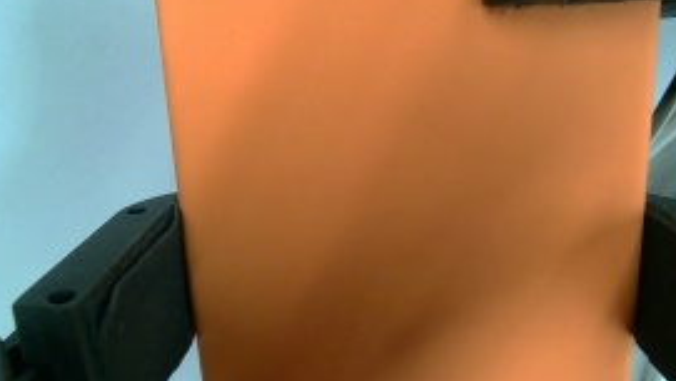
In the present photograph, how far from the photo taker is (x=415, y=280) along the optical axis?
0.264ft

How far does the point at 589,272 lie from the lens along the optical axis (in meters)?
0.080

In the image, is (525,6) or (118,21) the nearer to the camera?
(525,6)

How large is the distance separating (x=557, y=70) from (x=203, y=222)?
0.182 ft

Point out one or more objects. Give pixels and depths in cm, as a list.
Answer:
- case [407, 175]: 7.8 cm

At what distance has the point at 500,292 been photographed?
3.16 inches

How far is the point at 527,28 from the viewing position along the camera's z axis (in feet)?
0.242

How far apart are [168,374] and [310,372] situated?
0.021 metres

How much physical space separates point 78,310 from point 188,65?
3.6 cm

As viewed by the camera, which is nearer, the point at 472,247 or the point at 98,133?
the point at 472,247

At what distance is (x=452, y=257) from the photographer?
8.0 cm

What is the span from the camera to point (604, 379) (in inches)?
3.24

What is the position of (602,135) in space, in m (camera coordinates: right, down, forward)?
(0.038, -0.008, 0.076)

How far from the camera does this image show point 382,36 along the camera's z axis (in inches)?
2.96

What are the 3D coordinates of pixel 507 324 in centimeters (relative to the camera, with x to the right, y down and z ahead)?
(2.6, 2.1, 8.1)

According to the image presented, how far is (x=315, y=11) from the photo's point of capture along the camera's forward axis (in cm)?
7.6

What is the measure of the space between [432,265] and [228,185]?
0.032m
